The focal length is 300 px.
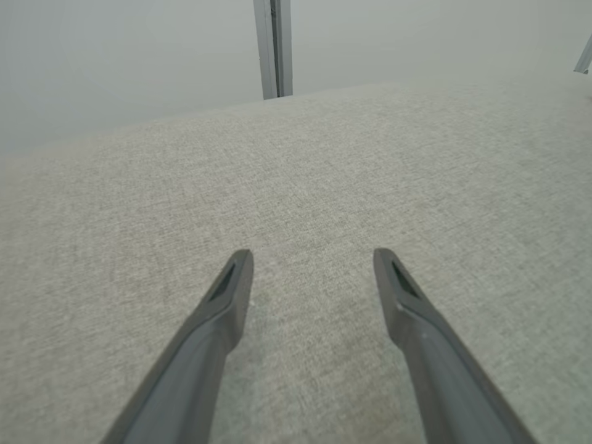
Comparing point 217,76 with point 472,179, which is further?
point 217,76

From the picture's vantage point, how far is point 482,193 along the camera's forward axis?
0.545ft

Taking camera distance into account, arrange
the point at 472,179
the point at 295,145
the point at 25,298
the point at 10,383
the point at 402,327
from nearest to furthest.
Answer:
1. the point at 402,327
2. the point at 10,383
3. the point at 25,298
4. the point at 472,179
5. the point at 295,145

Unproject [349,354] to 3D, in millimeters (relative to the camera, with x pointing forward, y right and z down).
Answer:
(102, 18, 45)

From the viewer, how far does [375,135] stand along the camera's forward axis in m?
0.219

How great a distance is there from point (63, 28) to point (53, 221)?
400 millimetres

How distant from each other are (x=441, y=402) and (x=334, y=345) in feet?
0.165

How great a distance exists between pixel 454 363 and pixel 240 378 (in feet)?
0.215

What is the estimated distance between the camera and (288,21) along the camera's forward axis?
0.519m

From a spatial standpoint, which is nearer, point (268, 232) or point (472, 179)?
point (268, 232)

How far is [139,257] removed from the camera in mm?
138

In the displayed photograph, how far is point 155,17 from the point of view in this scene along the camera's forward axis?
1.441 feet

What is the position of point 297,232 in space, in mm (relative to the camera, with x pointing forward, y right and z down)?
(145, 1, 5)

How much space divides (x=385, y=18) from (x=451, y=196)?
0.565m

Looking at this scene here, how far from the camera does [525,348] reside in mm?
102

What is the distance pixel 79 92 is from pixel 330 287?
52.0cm

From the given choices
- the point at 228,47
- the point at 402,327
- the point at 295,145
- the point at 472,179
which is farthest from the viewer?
the point at 228,47

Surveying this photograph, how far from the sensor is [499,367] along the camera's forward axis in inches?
3.83

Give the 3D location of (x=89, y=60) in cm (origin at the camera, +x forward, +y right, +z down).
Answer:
(43.9, -29.4, -22.9)

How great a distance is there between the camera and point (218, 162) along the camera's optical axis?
0.643 ft

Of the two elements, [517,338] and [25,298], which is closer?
[517,338]

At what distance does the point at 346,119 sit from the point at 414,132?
0.178 feet

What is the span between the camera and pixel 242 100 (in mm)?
570
